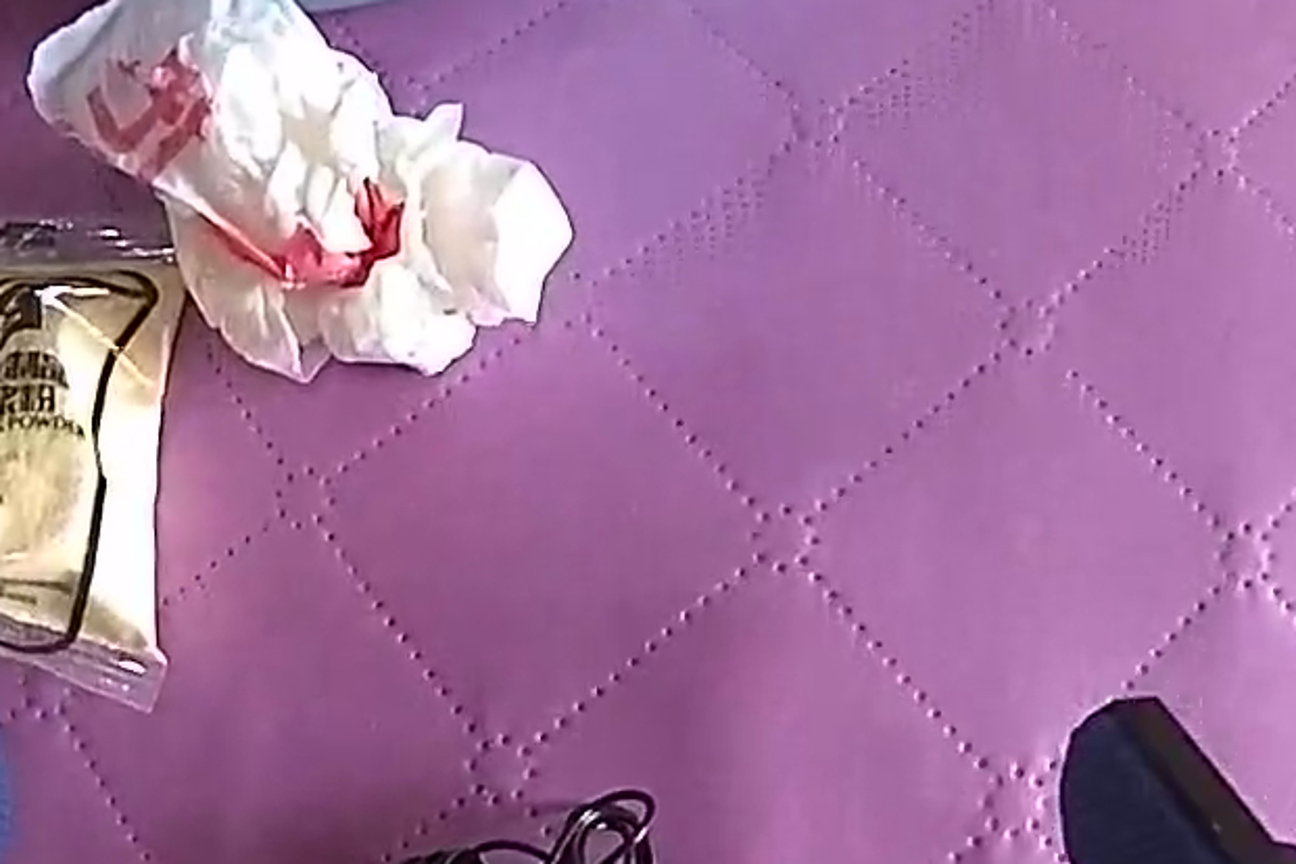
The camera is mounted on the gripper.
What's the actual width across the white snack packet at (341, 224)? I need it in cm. 5.0
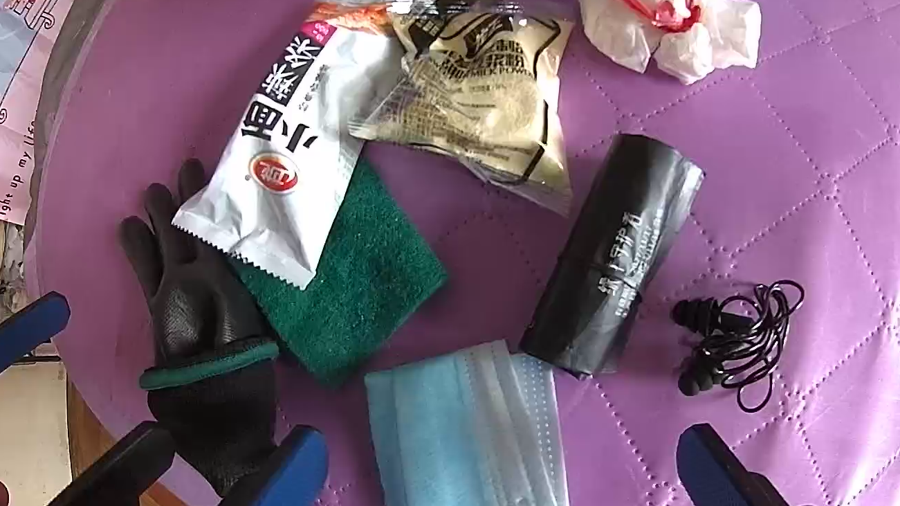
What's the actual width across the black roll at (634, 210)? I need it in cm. 2.9
